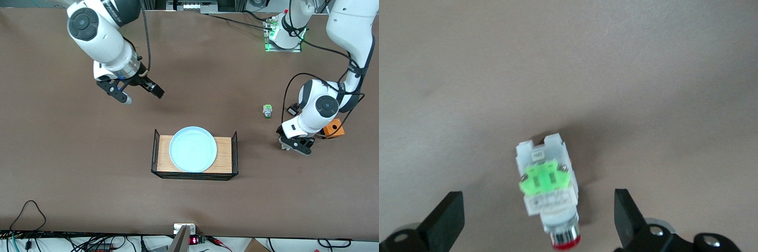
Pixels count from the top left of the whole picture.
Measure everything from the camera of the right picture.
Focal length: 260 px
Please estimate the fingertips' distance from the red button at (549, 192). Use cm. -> Around 1.5cm to the red button at (549, 192).
